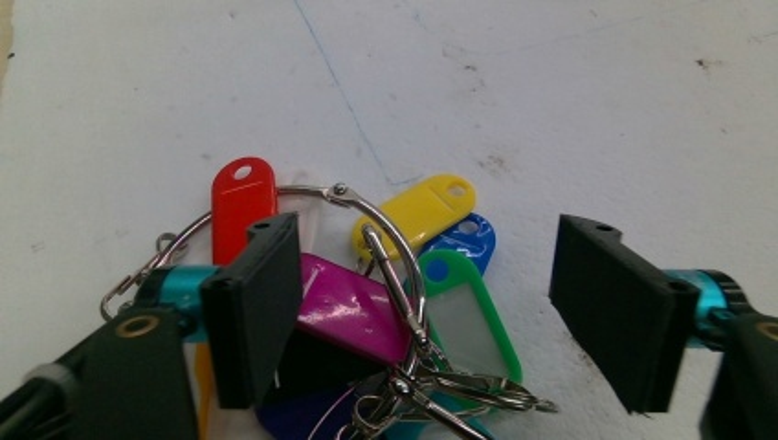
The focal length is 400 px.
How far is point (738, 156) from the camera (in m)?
0.165
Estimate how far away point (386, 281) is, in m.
0.107
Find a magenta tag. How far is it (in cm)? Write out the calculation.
Position in the image: (344, 307)
Endpoints: (337, 343), (365, 277)
Span in pixels = sqrt((365 - 337)^2 + (343 - 277)^2) = 72 px
Real span: about 1.9 cm
Distance = focal length * real span / span in pixels = 400 * 1.9 / 72 = 10.6 cm
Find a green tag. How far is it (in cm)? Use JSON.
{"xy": [468, 318], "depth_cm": 11.5}
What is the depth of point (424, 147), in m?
0.162
